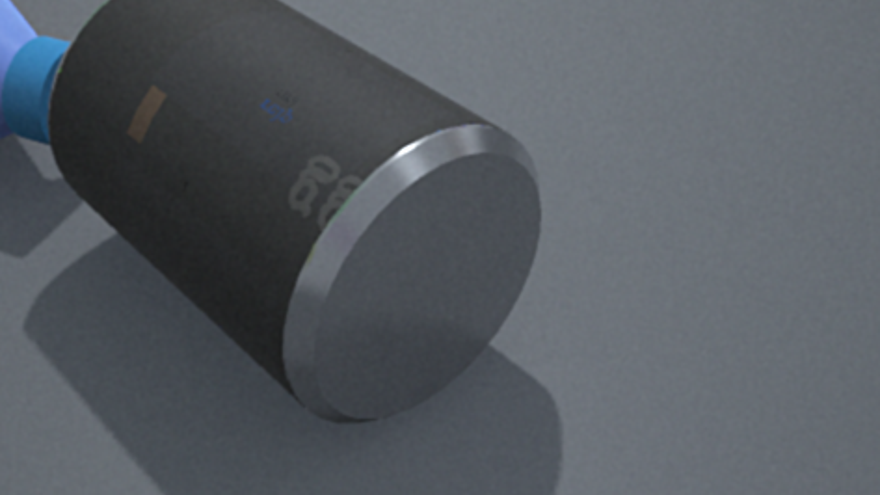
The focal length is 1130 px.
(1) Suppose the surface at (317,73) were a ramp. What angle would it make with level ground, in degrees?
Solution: About 1 degree
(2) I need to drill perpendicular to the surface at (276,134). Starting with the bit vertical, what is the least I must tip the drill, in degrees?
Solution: About 28 degrees
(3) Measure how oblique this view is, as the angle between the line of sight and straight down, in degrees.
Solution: About 51 degrees
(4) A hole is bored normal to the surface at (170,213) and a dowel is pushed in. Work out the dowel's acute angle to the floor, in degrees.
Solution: About 16 degrees
